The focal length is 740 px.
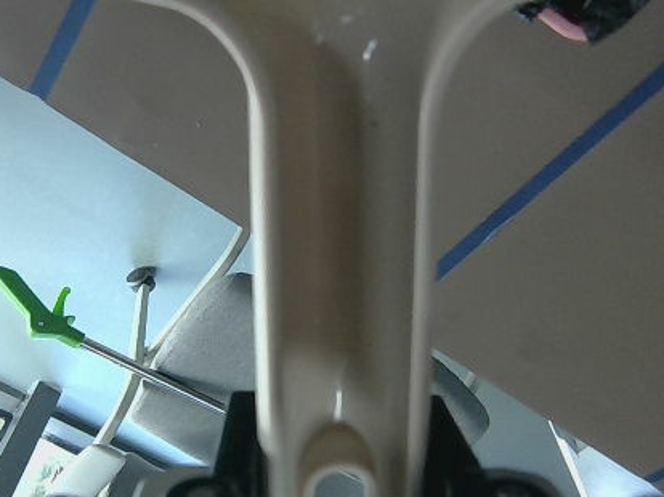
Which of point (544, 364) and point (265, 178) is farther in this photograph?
point (544, 364)

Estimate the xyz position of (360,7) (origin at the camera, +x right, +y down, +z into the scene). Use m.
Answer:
(0.005, -0.041, 0.129)

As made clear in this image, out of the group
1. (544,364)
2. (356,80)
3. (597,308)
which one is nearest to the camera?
(356,80)

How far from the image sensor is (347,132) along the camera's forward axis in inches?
5.13

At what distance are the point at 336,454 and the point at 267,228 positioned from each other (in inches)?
1.69

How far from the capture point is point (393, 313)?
134mm

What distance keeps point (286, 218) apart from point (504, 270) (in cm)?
35.4

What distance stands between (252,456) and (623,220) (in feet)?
1.18

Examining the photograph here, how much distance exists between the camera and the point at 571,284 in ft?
1.54

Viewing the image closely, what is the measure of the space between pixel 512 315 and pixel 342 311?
38.0 cm

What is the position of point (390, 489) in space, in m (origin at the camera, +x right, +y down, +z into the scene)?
(0.011, 0.044, 0.136)

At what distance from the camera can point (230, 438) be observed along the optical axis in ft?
0.43

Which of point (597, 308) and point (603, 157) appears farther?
point (597, 308)

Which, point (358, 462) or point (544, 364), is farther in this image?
point (544, 364)

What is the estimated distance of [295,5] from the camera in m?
0.13

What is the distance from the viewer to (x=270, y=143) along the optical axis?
131mm

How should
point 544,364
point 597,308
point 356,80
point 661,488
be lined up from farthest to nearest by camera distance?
1. point 661,488
2. point 544,364
3. point 597,308
4. point 356,80

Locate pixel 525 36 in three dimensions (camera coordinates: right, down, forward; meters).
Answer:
(0.094, -0.104, 0.373)

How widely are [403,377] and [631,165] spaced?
32.1 centimetres

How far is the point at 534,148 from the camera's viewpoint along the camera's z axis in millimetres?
410

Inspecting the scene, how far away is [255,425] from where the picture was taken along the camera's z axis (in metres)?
0.14

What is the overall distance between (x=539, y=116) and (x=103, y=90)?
0.781 ft

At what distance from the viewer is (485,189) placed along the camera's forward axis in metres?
0.43
